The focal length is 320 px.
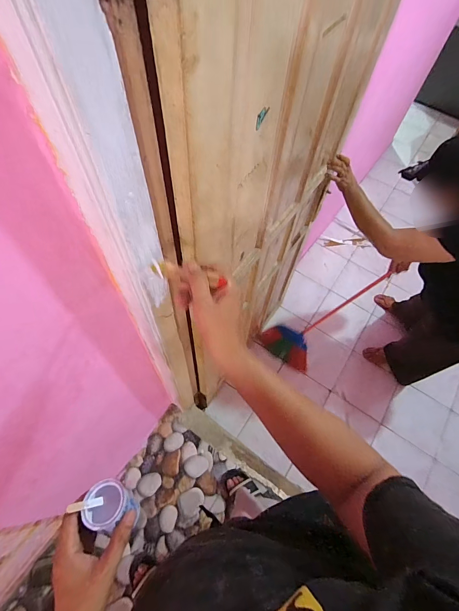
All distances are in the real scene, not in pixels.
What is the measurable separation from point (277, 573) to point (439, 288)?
1.471 m

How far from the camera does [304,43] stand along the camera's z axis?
480mm

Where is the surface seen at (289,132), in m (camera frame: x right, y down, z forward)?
(0.116, -0.334, 0.626)

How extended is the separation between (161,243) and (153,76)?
22.7cm

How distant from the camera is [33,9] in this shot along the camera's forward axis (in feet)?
0.692

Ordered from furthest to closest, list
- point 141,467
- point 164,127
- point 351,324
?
1. point 351,324
2. point 141,467
3. point 164,127

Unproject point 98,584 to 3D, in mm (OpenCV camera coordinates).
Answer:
(-150, 319, 371)

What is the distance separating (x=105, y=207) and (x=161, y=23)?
178 millimetres

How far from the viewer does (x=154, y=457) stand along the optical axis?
4.386ft

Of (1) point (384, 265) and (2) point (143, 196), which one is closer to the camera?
(2) point (143, 196)

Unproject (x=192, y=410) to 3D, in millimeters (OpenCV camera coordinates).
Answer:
(-165, 467, 1439)

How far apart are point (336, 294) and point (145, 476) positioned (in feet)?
4.921

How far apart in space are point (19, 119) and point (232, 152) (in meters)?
0.281

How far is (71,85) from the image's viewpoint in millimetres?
255

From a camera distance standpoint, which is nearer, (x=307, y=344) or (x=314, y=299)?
(x=307, y=344)

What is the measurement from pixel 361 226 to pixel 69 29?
3.563 feet

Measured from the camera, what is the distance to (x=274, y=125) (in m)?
0.563

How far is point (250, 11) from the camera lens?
0.350 meters

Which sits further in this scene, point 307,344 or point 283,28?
point 307,344

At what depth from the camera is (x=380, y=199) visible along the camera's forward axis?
260.4 cm

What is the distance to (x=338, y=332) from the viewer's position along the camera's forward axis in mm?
1962

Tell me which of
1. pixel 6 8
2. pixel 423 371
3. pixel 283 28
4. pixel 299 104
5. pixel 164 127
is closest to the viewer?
pixel 6 8

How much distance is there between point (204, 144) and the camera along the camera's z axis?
399 millimetres
